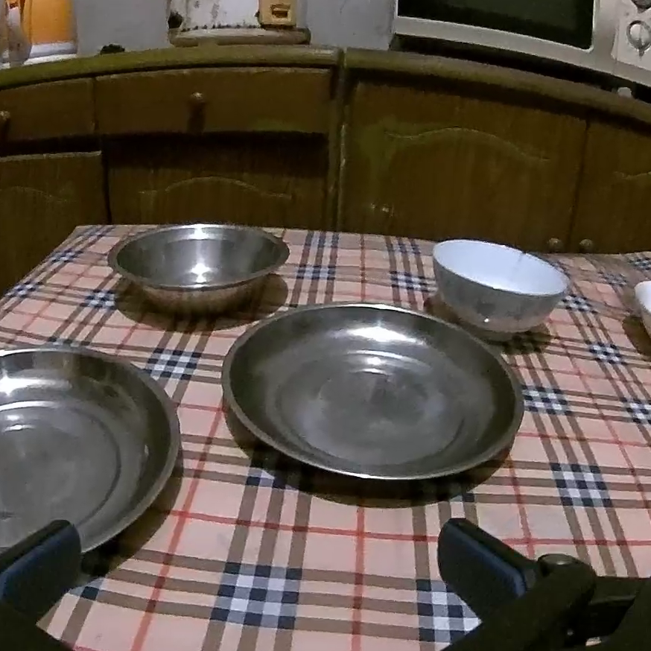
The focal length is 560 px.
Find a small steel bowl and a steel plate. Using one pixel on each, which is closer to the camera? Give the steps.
Small steel bowl: pixel (199, 267), depth ~ 53.9 cm
Steel plate: pixel (352, 389), depth ~ 40.3 cm
Comparison: 40.3 < 53.9
Closer: steel plate
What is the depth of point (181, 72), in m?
0.70
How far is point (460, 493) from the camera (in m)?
0.32
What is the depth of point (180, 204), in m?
0.85
